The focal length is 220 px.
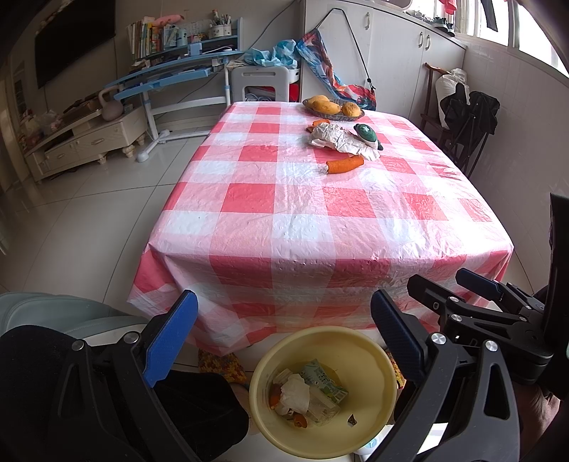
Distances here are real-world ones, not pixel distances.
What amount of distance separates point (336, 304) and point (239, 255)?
0.467 feet

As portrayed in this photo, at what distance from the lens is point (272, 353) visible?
275mm

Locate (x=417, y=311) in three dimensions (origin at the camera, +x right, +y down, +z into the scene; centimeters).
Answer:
(21.4, 12.7, 28.5)

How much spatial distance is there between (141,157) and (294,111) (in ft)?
3.809

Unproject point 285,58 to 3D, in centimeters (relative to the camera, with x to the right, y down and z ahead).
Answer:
(1.2, -94.3, 92.6)

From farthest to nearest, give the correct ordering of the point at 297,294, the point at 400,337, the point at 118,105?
the point at 118,105
the point at 297,294
the point at 400,337

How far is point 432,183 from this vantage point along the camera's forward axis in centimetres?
27.9

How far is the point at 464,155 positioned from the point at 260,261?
1.442m

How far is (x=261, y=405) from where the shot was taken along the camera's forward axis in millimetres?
260

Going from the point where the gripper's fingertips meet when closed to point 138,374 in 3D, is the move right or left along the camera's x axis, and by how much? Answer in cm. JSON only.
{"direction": "left", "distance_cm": 4.6}

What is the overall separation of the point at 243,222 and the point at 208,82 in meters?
1.462

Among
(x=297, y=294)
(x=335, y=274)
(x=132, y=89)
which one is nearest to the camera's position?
(x=335, y=274)

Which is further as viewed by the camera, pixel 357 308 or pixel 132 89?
pixel 132 89

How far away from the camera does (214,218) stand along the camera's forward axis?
213 millimetres

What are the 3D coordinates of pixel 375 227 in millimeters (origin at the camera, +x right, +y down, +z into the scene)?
(95, -4, 212)

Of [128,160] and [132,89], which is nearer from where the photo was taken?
[132,89]

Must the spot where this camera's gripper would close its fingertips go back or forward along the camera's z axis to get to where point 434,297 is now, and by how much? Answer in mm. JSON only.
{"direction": "back", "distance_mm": 19}

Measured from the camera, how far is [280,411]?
346mm

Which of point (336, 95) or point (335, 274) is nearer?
point (335, 274)

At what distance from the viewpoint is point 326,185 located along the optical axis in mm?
259

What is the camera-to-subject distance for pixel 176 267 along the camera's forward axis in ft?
0.652

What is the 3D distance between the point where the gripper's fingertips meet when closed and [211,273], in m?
0.099

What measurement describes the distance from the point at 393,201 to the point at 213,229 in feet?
0.684

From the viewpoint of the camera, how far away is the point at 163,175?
1.020 meters

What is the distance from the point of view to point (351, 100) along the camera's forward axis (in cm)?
107.9

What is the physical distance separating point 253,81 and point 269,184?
111.4 centimetres

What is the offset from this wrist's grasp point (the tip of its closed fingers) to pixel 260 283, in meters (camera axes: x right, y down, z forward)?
(-0.022, 0.016, 0.080)
